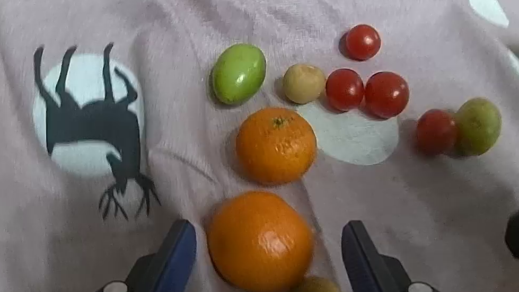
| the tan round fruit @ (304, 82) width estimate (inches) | 1.1 |
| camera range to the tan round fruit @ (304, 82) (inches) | 7.9 |
